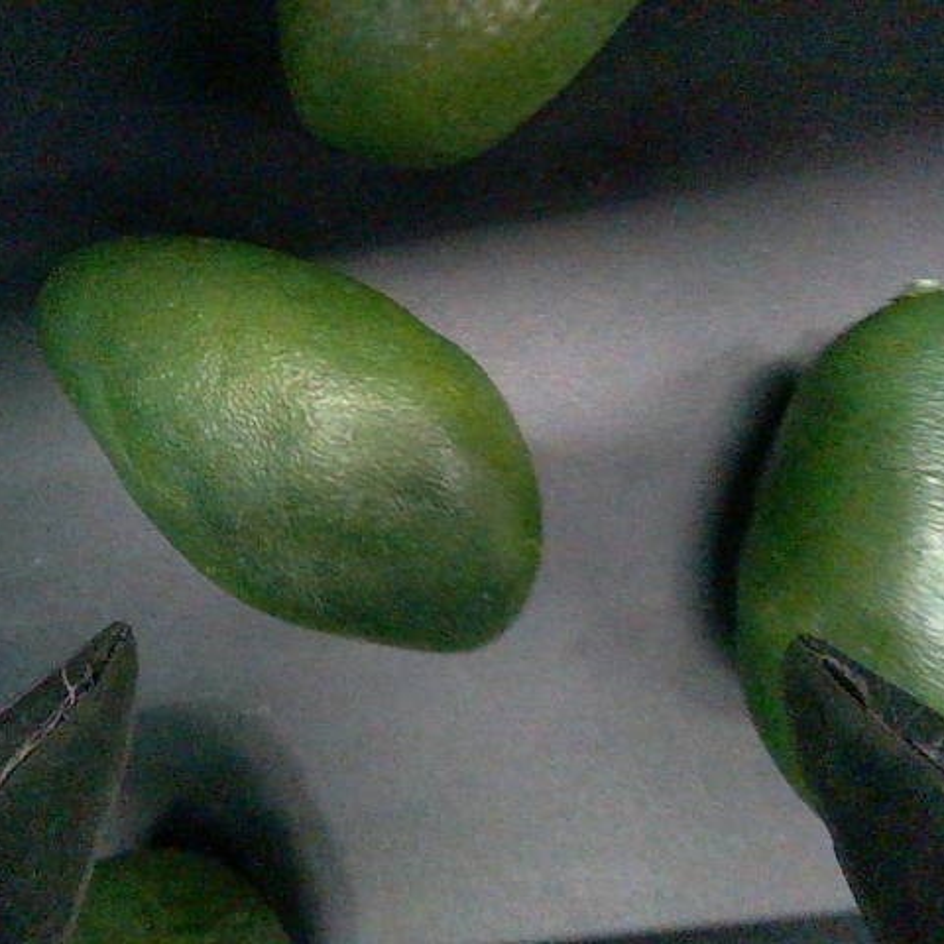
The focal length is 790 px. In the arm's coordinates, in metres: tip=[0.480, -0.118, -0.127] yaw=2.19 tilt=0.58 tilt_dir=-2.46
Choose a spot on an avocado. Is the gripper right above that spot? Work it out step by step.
Avocado: pixel (297, 441)
Where the gripper would land: (450, 636)
Error right in the image: about -0.023 m
Error up in the image: about 0.028 m
Image right, in the arm's axes = (cos(yaw), sin(yaw)) = (cos(2.19), sin(2.19)) = (-0.580, 0.814)
Image up, in the arm's axes = (-sin(yaw), cos(yaw)) = (-0.814, -0.580)
Move = error right * image right + error up * image up = -0.023 * (-0.580, 0.814) + 0.028 * (-0.814, -0.580) = (-0.009, -0.035) m
New position = tip + move = (0.480, -0.118) + (-0.009, -0.035) = (0.471, -0.153) m
Length of the move = sqrt((-0.009)^2 + (-0.035)^2) = 0.036 m
Lined up (within 0.02 m)? 0.036 >= 0.02, so no
